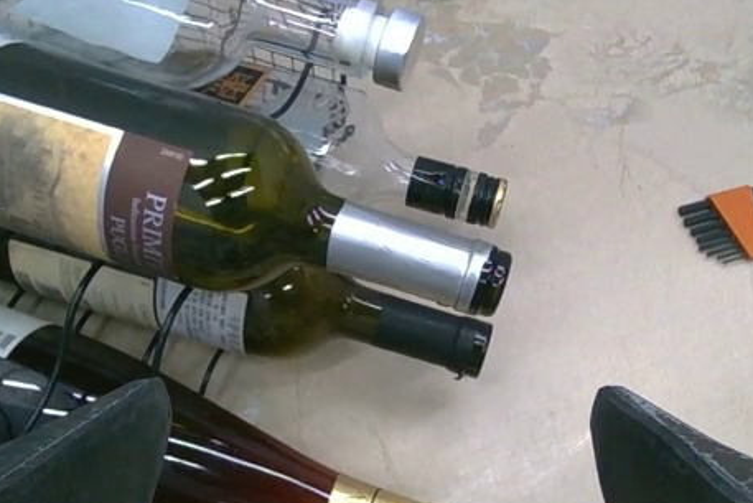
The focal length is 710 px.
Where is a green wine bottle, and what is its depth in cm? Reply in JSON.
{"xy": [135, 173], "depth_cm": 24.9}
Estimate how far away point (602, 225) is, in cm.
46.4
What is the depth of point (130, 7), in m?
0.299
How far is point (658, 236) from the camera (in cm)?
46.5
